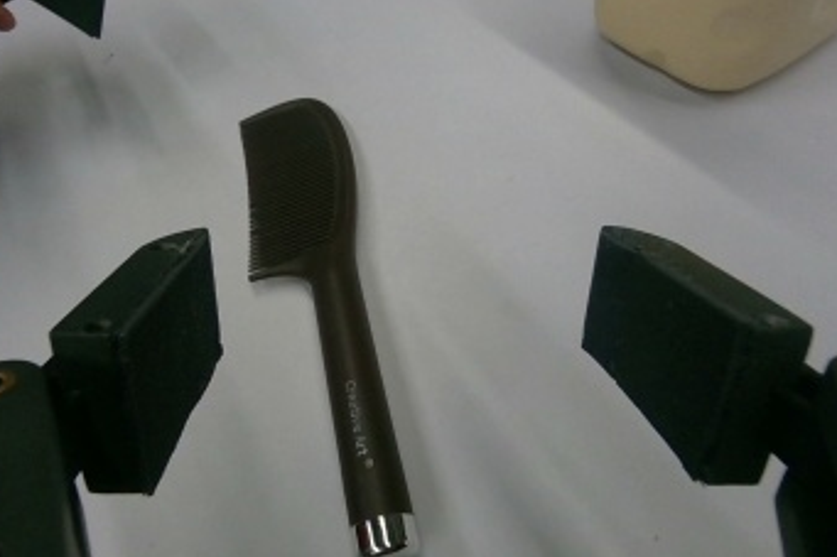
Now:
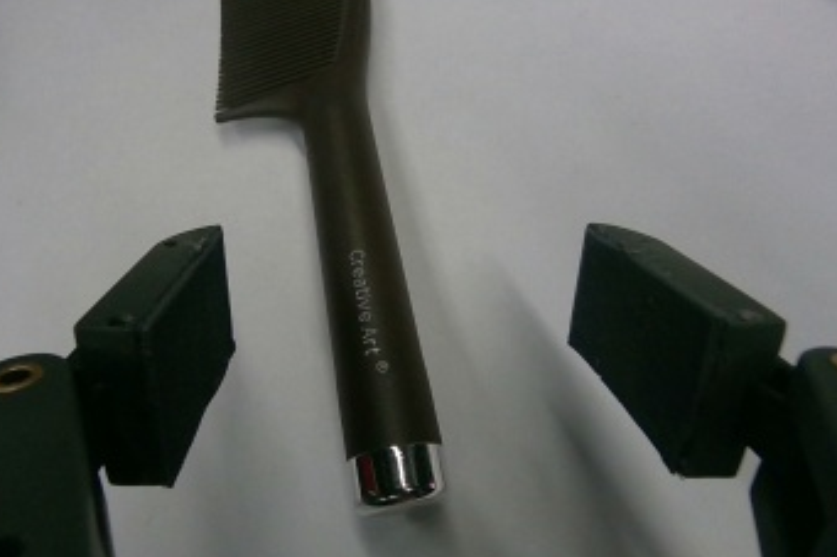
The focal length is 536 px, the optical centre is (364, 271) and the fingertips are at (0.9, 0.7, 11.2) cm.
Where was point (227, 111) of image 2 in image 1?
[256, 273]
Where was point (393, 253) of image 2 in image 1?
[377, 382]
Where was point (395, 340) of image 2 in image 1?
[378, 443]
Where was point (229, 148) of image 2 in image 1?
[260, 297]
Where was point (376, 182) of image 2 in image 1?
[364, 327]
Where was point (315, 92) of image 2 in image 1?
[318, 257]
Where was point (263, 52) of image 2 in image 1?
[281, 226]
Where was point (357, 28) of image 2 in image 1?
[346, 203]
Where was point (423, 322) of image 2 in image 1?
[399, 428]
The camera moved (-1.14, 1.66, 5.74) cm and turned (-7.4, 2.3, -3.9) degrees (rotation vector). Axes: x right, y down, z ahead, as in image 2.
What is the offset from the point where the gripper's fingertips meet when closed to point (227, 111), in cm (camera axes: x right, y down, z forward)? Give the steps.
Same point in image 1: (256, 273)
Lens distortion: small
Corrected for the turn = (256, 273) rotated by (7.4, -2.3, 3.9) degrees = (235, 195)
Disparity in y = 195 - 111 = 84 px
Pixels from centre = 195 - 271 = -76 px
Depth = (focal length * move down - pixels from centre * move ahead) / disparity = (536 * 1.66 - (-76) * 5.74) / 84 = (889.76 - (-436.24)) / 84 = 1326 / 84 = 15.8 cm
Right of the camera = (x - centre x) * depth / focal length = (227 - 364) * 15.8 / 536 = -4.0 cm
Down from the camera = (y - centre y) * depth / focal length = (111 - 271) * 15.8 / 536 = -4.7 cm
From the fingertips = (right, down, depth) - fingertips = (-4.0, -4.7, 15.8) - (0.9, 0.7, 11.2) = (-4.9, -5.4, 4.6) cm
Would the fingertips close on that exact spot? no
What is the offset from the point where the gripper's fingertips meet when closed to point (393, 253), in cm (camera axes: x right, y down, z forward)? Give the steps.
Same point in image 1: (377, 382)
Lens distortion: small
Corrected for the turn = (377, 382) rotated by (7.4, -2.3, 3.9) degrees = (350, 311)
Disparity in y = 311 - 253 = 58 px
Pixels from centre = 311 - 271 = 40 px
Depth = (focal length * move down - pixels from centre * move ahead) / disparity = (536 * 1.66 - 40 * 5.74) / 58 = (889.76 - 229.6) / 58 = 660.16 / 58 = 11.4 cm
Right of the camera = (x - centre x) * depth / focal length = (393 - 364) * 11.4 / 536 = 0.6 cm
Down from the camera = (y - centre y) * depth / focal length = (253 - 271) * 11.4 / 536 = -0.4 cm
From the fingertips = (right, down, depth) - fingertips = (0.6, -0.4, 11.4) - (0.9, 0.7, 11.2) = (-0.3, -1.1, 0.2) cm
Would the fingertips close on that exact spot? yes
